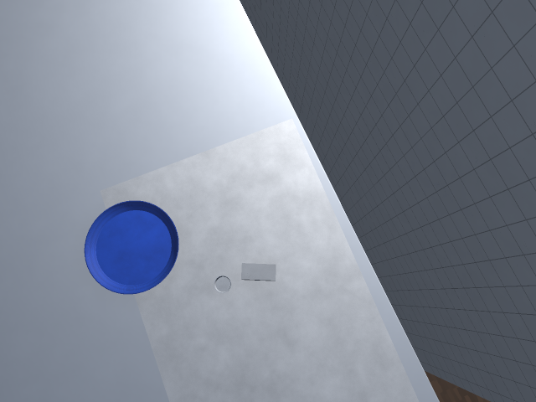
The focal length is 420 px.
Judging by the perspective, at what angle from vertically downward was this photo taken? 13 degrees
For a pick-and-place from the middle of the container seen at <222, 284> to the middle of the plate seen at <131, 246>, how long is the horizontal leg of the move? 0.196 meters
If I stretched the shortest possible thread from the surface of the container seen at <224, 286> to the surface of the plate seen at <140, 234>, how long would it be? 0.085 meters
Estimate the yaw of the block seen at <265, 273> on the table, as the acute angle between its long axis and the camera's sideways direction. 2 degrees
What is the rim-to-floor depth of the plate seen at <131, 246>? 0.014 meters
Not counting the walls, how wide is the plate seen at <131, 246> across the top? 0.183 meters
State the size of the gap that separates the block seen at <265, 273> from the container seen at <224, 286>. 0.021 meters
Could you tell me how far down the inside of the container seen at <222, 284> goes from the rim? 0.011 meters
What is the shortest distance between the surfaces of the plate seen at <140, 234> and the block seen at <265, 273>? 0.129 meters
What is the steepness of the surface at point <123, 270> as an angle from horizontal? 0 degrees
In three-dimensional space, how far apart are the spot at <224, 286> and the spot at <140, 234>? 0.201 meters
